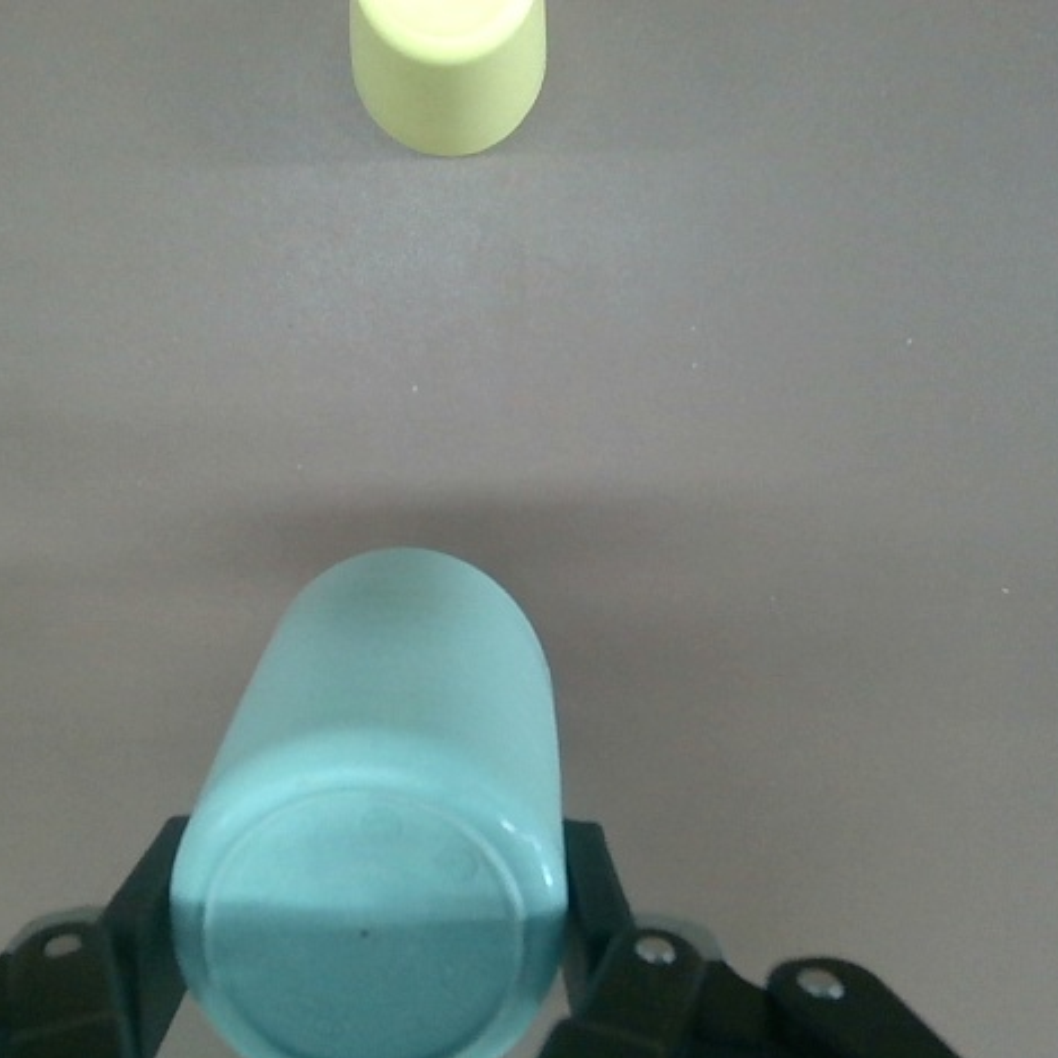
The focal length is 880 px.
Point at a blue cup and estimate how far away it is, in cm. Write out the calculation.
Position in the image: (368, 880)
Endpoints: (192, 815), (560, 815)
Apparent size = 560 − 192 = 368 px
True size ≈ 5.3 cm
Distance = focal length × true size / apparent size = 880 × 5.3 / 368 = 12.7 cm
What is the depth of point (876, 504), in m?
0.370
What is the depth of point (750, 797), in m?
0.397
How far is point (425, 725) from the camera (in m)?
0.126
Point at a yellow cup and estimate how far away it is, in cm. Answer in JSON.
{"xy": [445, 68], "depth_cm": 27.2}
